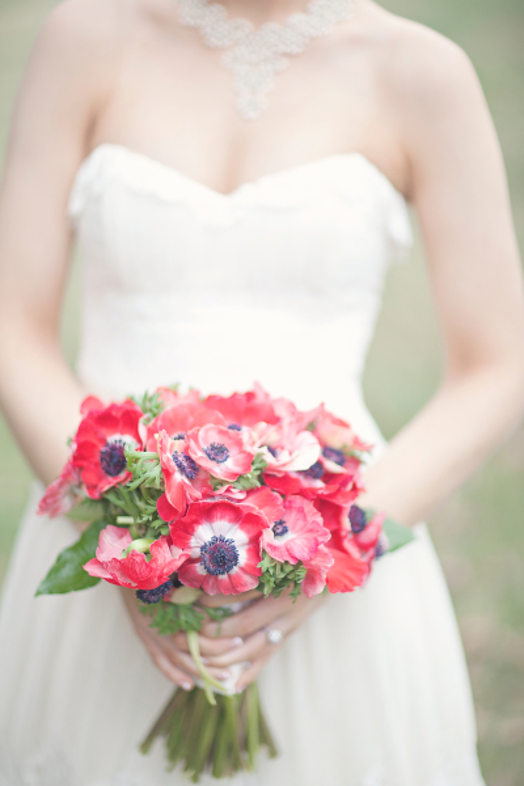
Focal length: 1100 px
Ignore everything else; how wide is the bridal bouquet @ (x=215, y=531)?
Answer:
Best guess: 287 mm.
